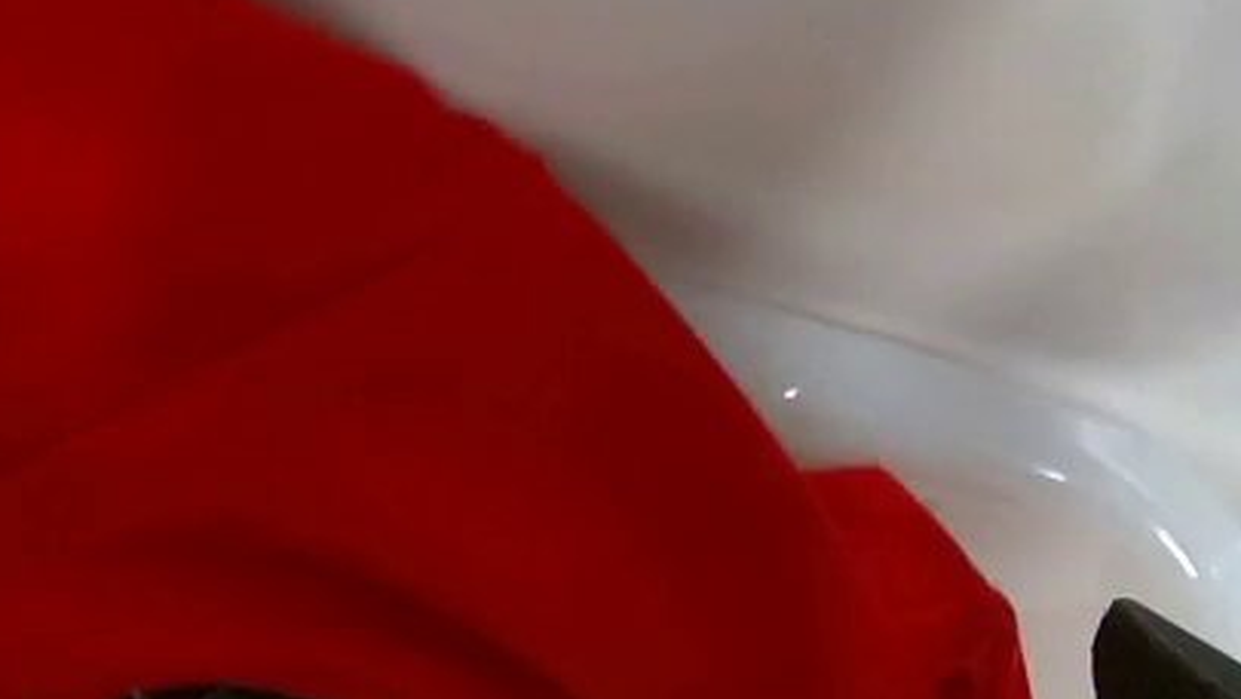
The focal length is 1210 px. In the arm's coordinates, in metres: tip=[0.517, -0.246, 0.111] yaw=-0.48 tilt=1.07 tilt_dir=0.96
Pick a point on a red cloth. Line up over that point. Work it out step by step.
Red cloth: pixel (209, 360)
Spot straight below the gripper: (736, 627)
Offset right in the image: about -0.055 m
Offset up in the image: about 0.022 m
Image right, in the arm's axes = (cos(yaw), sin(yaw)) = (cos(-0.48), sin(-0.48)) = (0.887, -0.462)
Image up, in the arm's axes = (-sin(yaw), cos(yaw)) = (0.462, 0.887)
Move = offset right * image right + offset up * image up = -0.055 * (0.887, -0.462) + 0.022 * (0.462, 0.887) = (-0.039, 0.045) m
New position = tip + move = (0.517, -0.246) + (-0.039, 0.045) = (0.478, -0.201) m
Distance to move = sqrt((-0.039)^2 + 0.045^2) = 0.060 m
Lined up already (within 0.02 m)? 0.060 >= 0.02, so no
